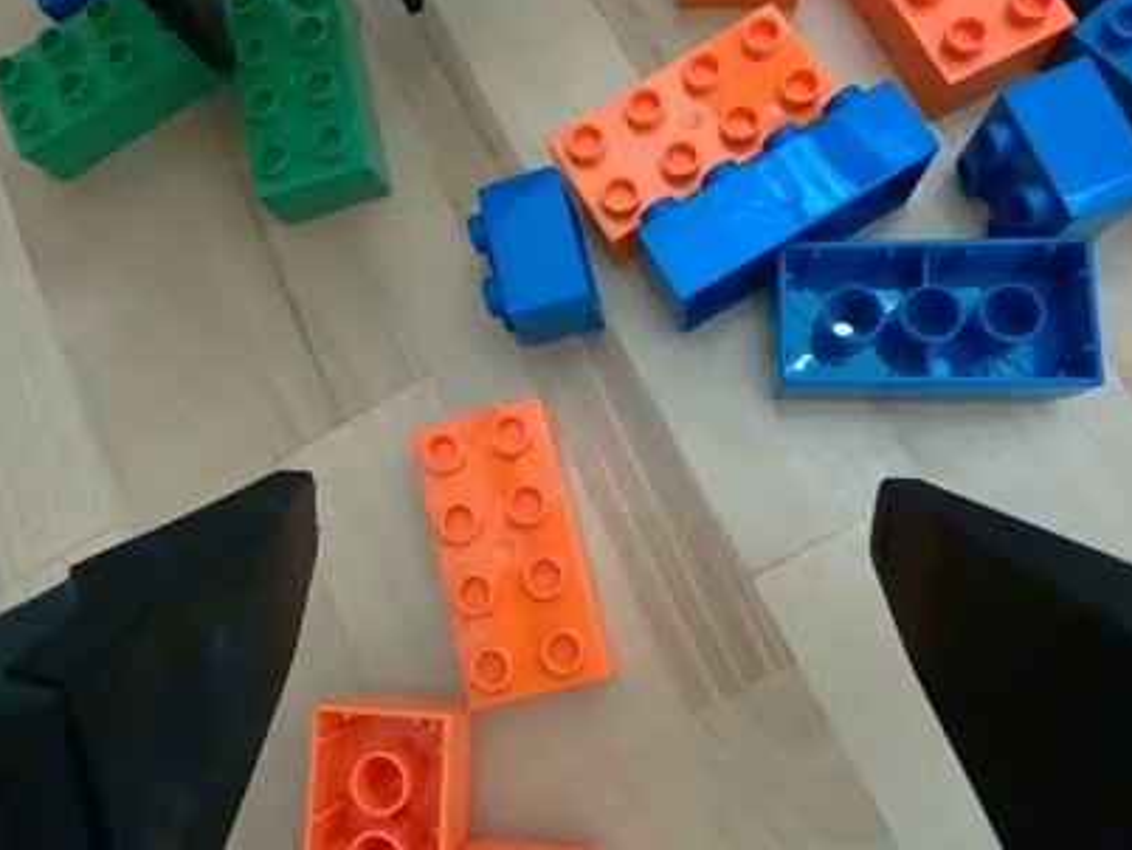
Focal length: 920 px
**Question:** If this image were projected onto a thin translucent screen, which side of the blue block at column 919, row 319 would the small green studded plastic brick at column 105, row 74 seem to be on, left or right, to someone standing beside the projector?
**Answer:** left

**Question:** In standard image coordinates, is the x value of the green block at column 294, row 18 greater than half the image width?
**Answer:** no

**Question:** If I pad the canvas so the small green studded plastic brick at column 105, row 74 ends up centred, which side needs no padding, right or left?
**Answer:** right

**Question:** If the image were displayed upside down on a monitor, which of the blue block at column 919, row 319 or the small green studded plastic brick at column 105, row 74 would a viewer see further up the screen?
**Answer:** the blue block

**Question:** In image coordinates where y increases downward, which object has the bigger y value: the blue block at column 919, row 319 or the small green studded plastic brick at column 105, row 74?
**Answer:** the blue block

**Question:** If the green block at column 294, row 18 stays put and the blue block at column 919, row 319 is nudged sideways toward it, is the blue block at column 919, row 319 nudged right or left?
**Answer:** left

